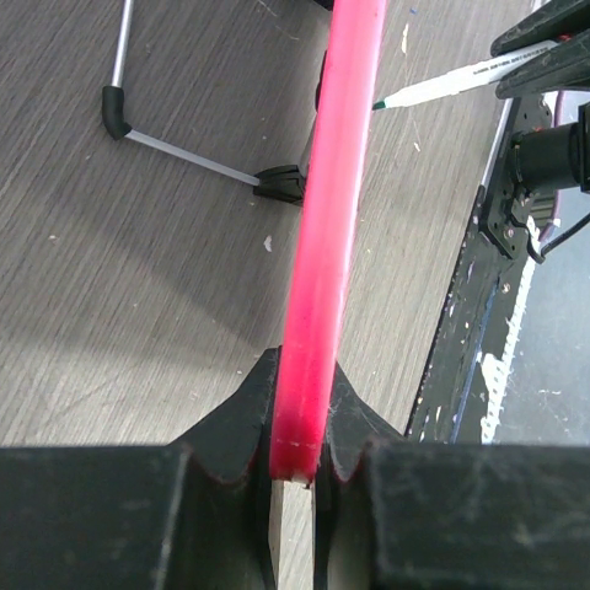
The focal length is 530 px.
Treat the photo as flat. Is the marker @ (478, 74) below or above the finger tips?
The marker @ (478, 74) appears above the finger tips in the photo.
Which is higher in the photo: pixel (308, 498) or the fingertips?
In the photo, the fingertips appear higher than pixel (308, 498).
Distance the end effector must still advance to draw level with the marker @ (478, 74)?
Estimated 13.5 cm.
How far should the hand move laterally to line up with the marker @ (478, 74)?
Roughly 7.7 cm right.
